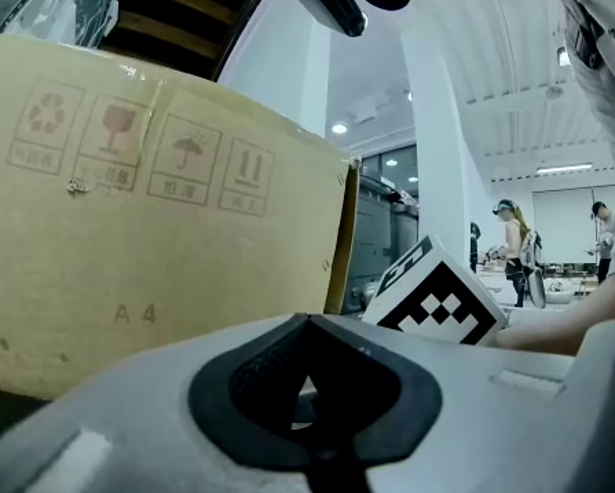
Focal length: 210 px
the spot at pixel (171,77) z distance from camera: 11.6 centimeters
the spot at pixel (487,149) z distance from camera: 285.6 centimeters
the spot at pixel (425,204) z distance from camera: 101.8 centimeters
